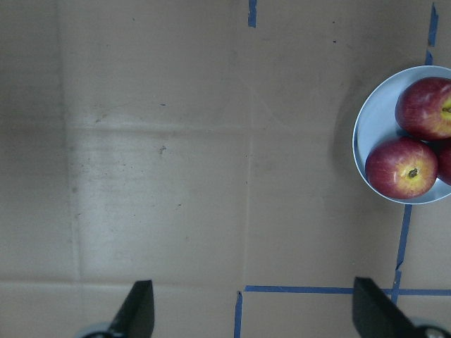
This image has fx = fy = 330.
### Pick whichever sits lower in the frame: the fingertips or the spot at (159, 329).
In the frame, the spot at (159, 329) appears lower than the fingertips.

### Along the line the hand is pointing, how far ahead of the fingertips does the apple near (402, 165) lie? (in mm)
232 millimeters ahead.

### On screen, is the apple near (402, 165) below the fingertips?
No.

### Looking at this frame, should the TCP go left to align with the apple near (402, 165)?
no

